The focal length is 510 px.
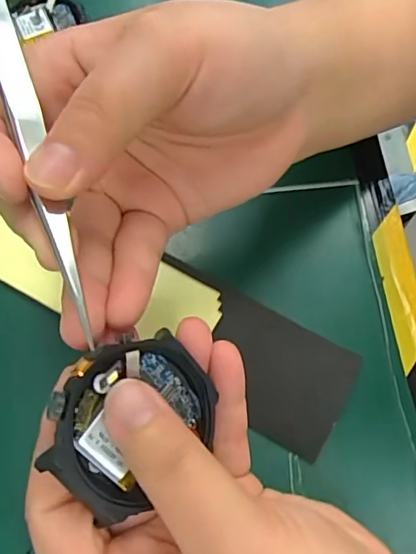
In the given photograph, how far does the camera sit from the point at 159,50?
0.143 metres

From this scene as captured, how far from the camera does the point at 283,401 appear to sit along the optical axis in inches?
9.14

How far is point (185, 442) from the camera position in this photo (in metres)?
0.131

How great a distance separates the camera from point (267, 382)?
233 millimetres

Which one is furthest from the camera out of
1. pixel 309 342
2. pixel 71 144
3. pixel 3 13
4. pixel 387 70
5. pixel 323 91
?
pixel 309 342

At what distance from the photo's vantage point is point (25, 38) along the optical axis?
315mm

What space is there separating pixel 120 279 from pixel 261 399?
0.104m

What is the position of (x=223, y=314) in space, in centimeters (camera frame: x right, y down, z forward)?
(0.8, 1.9, 25.4)

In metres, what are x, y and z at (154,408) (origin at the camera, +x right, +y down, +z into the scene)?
(-0.015, 0.036, 0.137)

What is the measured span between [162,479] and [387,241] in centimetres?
19.6

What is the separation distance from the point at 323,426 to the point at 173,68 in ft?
0.546

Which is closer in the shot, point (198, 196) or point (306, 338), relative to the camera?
point (198, 196)

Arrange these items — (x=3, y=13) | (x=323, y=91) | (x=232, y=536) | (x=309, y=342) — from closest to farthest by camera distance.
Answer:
1. (x=232, y=536)
2. (x=3, y=13)
3. (x=323, y=91)
4. (x=309, y=342)

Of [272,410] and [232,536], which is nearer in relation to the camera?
[232,536]

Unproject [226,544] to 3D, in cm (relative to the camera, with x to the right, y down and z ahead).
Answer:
(0.4, 6.4, 11.8)

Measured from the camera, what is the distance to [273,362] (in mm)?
239

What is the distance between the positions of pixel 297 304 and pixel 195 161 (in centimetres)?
13.0

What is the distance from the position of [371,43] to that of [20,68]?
139 millimetres

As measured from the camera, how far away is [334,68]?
19.7 cm

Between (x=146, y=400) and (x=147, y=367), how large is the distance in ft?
0.052

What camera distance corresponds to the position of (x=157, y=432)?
5.17 inches

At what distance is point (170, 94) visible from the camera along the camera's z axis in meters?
0.148

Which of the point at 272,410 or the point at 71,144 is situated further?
the point at 272,410
